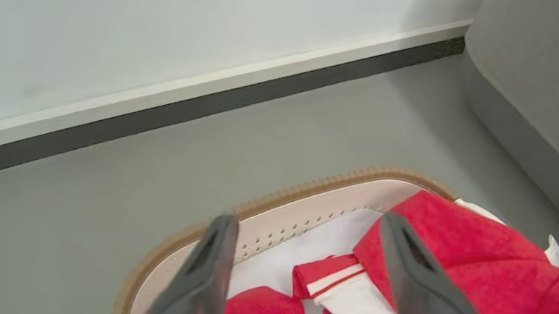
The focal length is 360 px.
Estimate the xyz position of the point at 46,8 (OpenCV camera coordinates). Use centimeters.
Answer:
(-22.1, -14.1, 35.8)

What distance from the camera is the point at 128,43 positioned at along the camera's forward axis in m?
0.419

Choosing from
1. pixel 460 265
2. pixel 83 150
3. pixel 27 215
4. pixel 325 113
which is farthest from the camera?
pixel 325 113

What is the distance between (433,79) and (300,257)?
46.4 centimetres

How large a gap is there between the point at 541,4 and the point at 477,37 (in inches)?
3.84

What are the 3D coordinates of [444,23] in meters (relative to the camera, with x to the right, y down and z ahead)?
(0.284, -0.230, 0.615)

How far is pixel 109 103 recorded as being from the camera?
456 millimetres

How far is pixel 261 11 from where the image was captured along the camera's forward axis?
0.459 m

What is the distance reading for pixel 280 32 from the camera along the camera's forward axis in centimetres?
49.3

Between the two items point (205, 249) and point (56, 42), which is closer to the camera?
point (205, 249)

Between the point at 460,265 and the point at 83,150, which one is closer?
the point at 460,265

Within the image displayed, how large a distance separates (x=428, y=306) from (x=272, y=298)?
0.815 ft

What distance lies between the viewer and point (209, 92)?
0.506 meters

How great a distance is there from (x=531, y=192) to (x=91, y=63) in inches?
24.14

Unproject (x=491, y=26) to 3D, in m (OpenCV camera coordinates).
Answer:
(0.278, -0.171, 0.460)

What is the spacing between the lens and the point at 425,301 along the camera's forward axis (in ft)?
0.228

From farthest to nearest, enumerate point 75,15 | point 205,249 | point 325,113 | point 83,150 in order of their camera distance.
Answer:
1. point 325,113
2. point 83,150
3. point 75,15
4. point 205,249

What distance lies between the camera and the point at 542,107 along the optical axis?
0.414 m

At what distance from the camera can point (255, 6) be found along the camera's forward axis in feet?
1.474

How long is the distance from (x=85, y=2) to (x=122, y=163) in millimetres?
203

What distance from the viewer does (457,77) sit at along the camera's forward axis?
2.113 ft

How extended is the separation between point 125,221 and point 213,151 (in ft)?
0.493

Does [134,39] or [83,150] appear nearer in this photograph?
[134,39]
